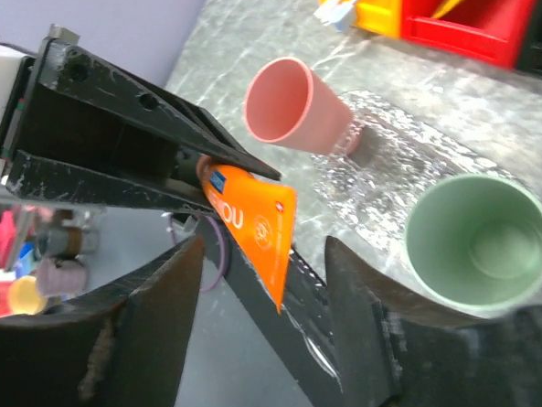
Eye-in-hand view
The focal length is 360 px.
Input: hey which is further back, the spot at pixel (149, 249) or the spot at pixel (190, 300)
A: the spot at pixel (149, 249) B: the spot at pixel (190, 300)
Output: A
Input: Depth to the spot at pixel (300, 377), please.
A: 4.3 cm B: 44.6 cm C: 9.4 cm D: 20.5 cm
Output: B
Input: Give me the range from the camera to the spot at pixel (278, 104).
A: 178.0 cm B: 84.6 cm C: 374.5 cm D: 40.2 cm
Output: D
Input: Need the closer of the spot at pixel (440, 315) and the spot at pixel (434, 216) to the camera.
A: the spot at pixel (440, 315) B: the spot at pixel (434, 216)
Output: A
Input: The spot at pixel (276, 191) is how far from the camera?
A: 12.9 cm B: 21.8 cm
Output: A
Input: Give an estimate of the distance between the spot at pixel (300, 377) and the spot at pixel (276, 191).
A: 23.7 cm B: 38.7 cm
Output: B
